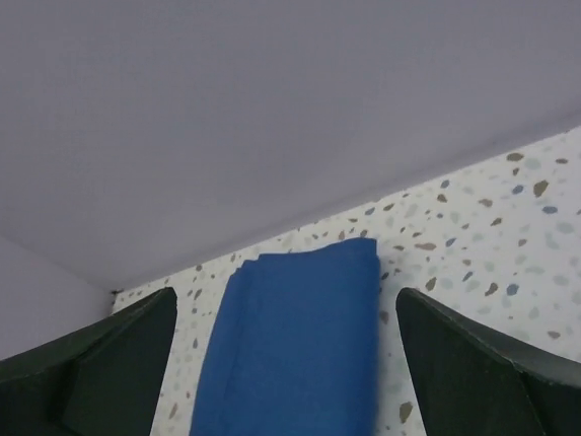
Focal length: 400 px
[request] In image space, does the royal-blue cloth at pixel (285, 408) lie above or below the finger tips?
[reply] below
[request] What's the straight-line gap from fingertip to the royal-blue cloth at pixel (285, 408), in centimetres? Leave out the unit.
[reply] 34.6
